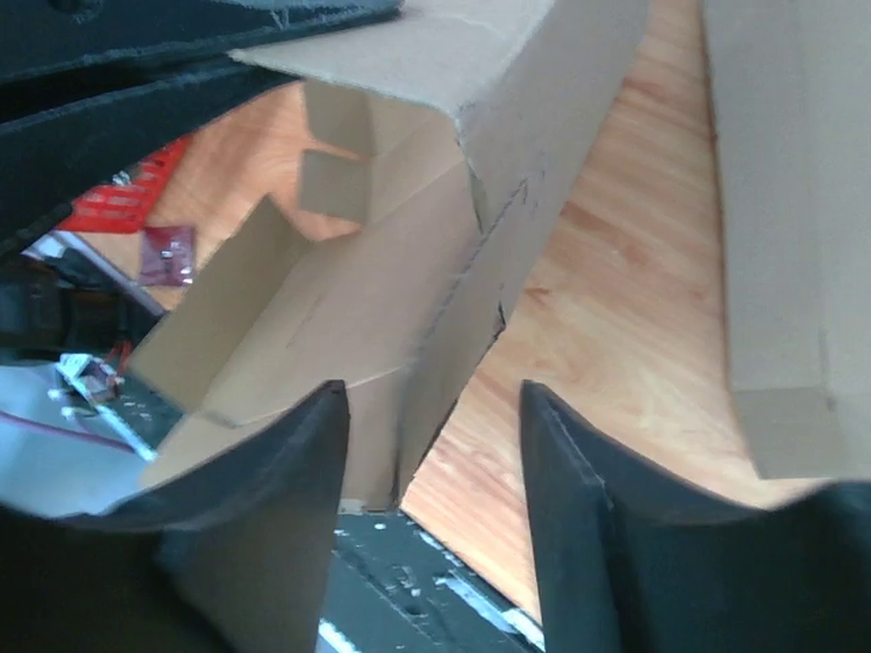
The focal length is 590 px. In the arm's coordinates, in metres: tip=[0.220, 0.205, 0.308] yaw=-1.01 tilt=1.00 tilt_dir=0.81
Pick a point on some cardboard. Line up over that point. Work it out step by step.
Cardboard: at (864, 91)
Going straight down, the gripper lands at: (573, 375)
Error right in the picture ≈ 0.185 m
Error up in the picture ≈ 0.178 m
Picture right, in the arm's axes = (cos(yaw), sin(yaw)) = (cos(-1.01), sin(-1.01)) = (0.532, -0.847)
Picture up, in the arm's axes = (-sin(yaw), cos(yaw)) = (0.847, 0.532)
Move = error right × picture right + error up × picture up = 0.185 × (0.532, -0.847) + 0.178 × (0.847, 0.532) = (0.249, -0.062) m
New position = tip + move = (0.220, 0.205) + (0.249, -0.062) = (0.469, 0.143) m
Length of the move = √(0.249² + (-0.062)²) = 0.257 m
Lined up already (within 0.02 m)? 0.257 ≥ 0.02, so no
